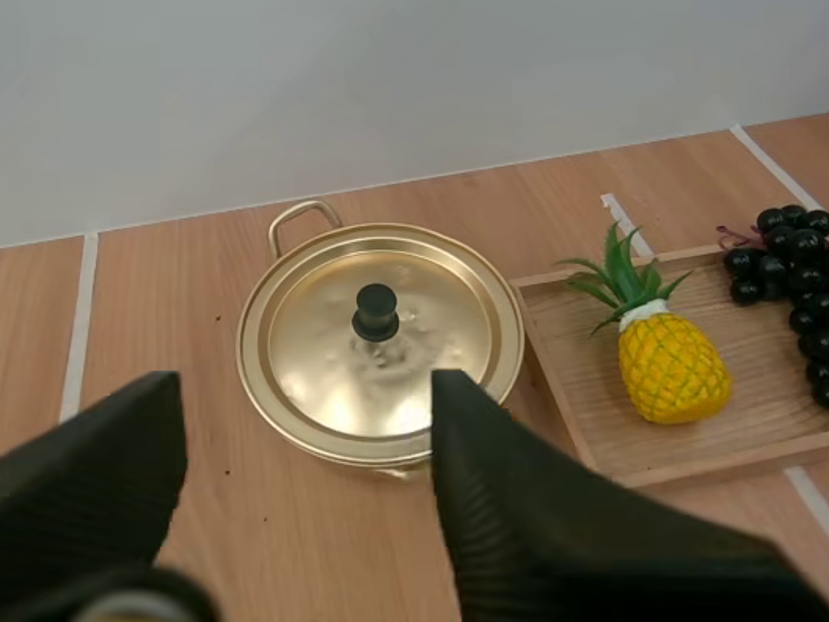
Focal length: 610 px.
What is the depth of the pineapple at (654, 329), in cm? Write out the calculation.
Real span ≈ 12.0 cm
Edge pixels: (606, 239), (702, 417)
Span in pixels = √((702 − 606)² + (417 − 239)²) = 202 px
Distance from the camera = focal length × real span ÷ span in pixels = 610 × 12.0 ÷ 202 = 36.2 cm
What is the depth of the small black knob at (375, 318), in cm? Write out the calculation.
Real span ≈ 3.4 cm
Edge pixels: (375, 283), (375, 341)
Span in pixels = 341 − 283 = 58 px
Distance from the camera = focal length × real span ÷ span in pixels = 610 × 3.4 ÷ 58 = 35.8 cm
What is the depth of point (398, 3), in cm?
43.0
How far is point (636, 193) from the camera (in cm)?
53.7
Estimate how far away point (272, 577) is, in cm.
34.3
